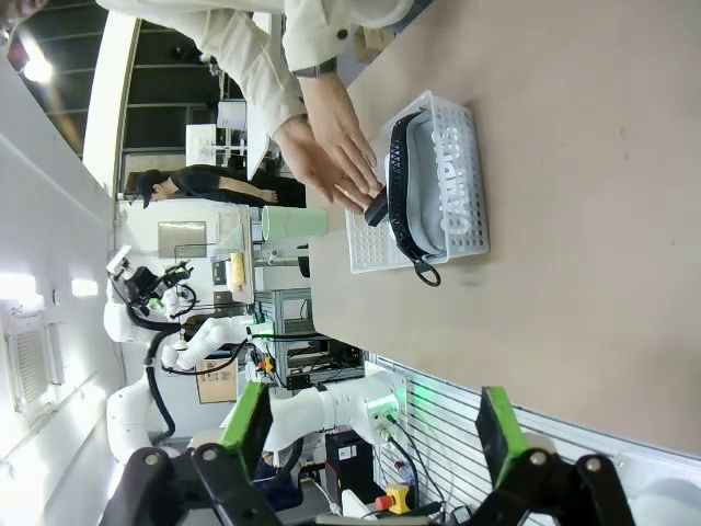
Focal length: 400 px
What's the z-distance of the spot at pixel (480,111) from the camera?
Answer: 47.0 cm
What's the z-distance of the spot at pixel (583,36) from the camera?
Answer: 29.4 cm
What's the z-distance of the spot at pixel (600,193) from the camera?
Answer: 31.9 cm
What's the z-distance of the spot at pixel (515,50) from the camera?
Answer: 38.6 cm
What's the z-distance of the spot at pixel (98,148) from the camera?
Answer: 371.7 cm
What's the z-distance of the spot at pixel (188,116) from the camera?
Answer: 408.6 cm
